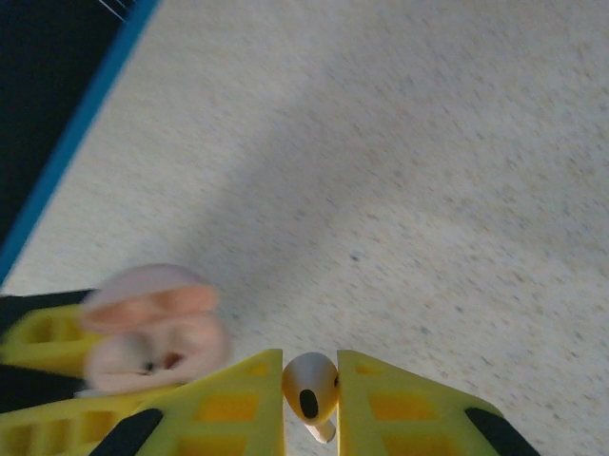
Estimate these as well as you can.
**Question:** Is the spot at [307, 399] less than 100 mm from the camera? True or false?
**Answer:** True

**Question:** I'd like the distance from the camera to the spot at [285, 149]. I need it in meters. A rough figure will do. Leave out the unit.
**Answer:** 0.35

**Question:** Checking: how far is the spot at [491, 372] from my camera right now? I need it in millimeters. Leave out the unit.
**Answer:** 221

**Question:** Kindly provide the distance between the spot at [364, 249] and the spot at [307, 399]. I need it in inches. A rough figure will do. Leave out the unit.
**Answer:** 8

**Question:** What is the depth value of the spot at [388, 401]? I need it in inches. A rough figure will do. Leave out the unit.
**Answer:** 3

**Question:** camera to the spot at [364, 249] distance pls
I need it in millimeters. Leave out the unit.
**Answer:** 282

